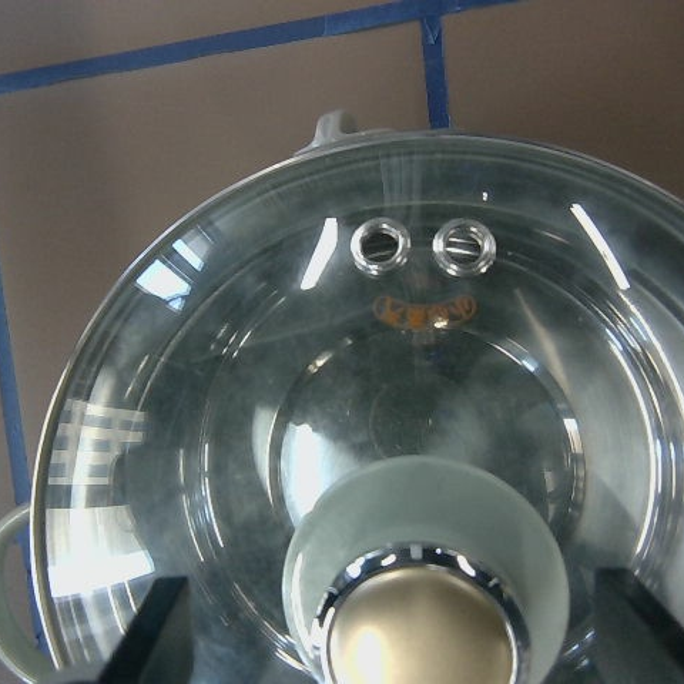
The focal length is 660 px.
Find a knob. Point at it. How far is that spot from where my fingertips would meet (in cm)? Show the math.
Where the fingertips would meet: pixel (388, 585), depth: about 16.0 cm
Knob: pixel (416, 627), depth: about 13.2 cm
Forward = object depth - fingertip depth = 13.2 - 16.0 = -2.8 cm
Right of the fingertips: about 0.4 cm
Down from the fingertips: about -0.2 cm
Straight-line distance = sqrt(forward^2 + right^2 + down^2) = sqrt((-2.8)^2 + 0.4^2 + (-0.2)^2) = 2.8 cm
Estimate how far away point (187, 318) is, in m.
0.211
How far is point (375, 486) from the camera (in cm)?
15.4
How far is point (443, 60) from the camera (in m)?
0.311
